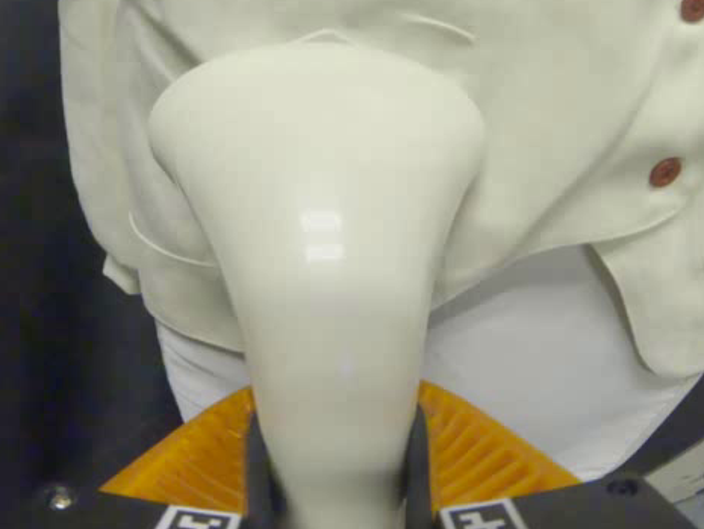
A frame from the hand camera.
Query: dist the garment steamer at 320,220 to the point at 638,197? Reply in plain English.
Result: approx 13.7 cm
Query: dist the white board at 547,372 to the point at 126,202? Reply in plain English.
Result: approx 22.5 cm
Query: dist the point at 347,21 to the point at 153,275? Reply in plain English.
Result: approx 14.5 cm
Query: dist the point at 223,503 to the point at 186,447? Reply in plain English.
Result: approx 2.7 cm
Query: Say which is nearer to the lens: the garment steamer at 320,220 or the white board at 547,372. Reply in plain English.
Result: Should be the garment steamer.
Query: What is the depth value of the point at 186,447? Reply in plain English.
Result: Looks like 11.1 cm.
Query: Determine the additional camera distance of the point at 126,202 over the point at 223,503. Reply in plain English.
Result: My estimate is 10.4 cm.
